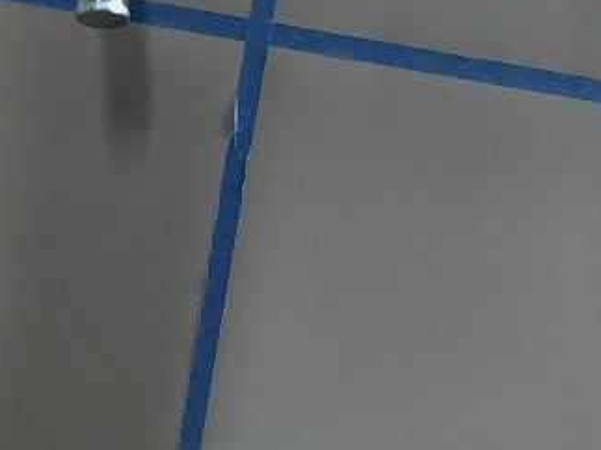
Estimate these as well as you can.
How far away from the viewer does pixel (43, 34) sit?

~38.2 centimeters

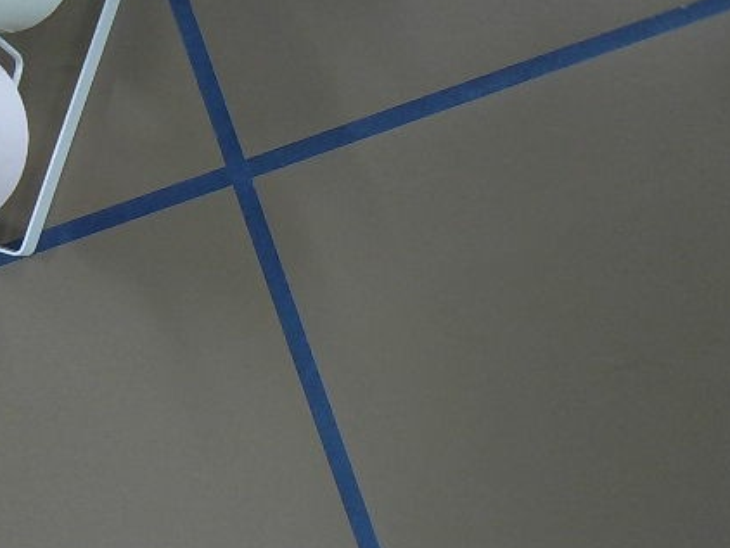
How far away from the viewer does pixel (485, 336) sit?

~39.7 centimeters

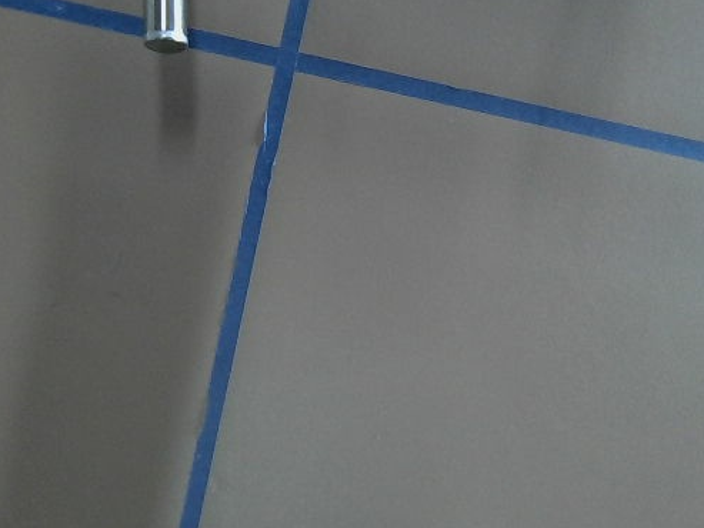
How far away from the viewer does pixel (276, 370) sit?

~35.2 centimeters

